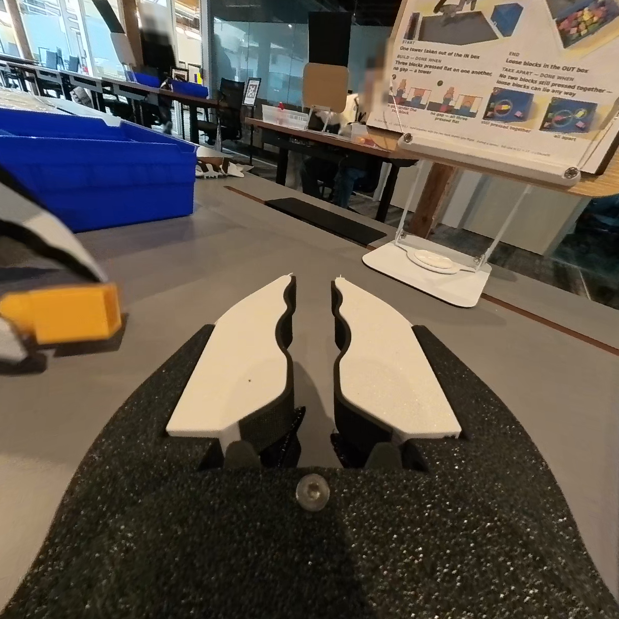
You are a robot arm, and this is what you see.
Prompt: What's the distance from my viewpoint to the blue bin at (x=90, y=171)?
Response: 31.3 cm.

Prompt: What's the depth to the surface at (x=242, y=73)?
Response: 455.3 cm.

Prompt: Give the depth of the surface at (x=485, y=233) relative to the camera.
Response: 330.6 cm.

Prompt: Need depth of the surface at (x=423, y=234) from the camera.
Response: 241.3 cm.

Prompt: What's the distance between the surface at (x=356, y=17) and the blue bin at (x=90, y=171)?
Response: 469.8 cm.

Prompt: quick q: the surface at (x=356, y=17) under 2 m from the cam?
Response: No.

